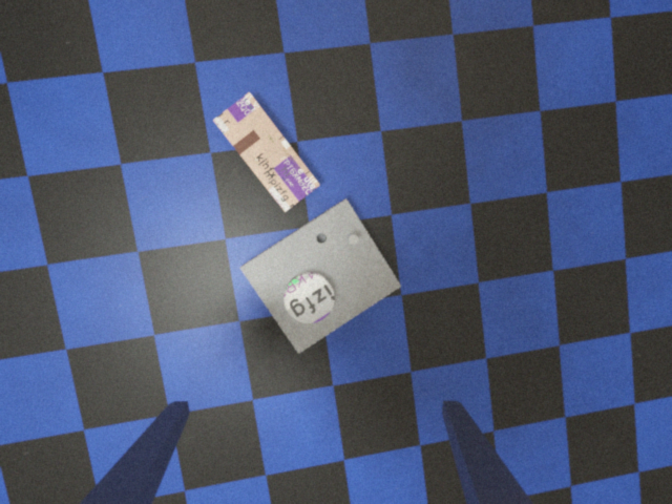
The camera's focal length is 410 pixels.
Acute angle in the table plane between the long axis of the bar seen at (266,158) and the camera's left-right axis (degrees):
52
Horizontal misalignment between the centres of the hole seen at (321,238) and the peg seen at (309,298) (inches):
1.4
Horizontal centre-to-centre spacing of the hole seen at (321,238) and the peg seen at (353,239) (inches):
0.7
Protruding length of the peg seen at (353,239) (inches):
0.5
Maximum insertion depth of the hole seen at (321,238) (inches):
0.3
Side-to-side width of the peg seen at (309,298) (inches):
1.1
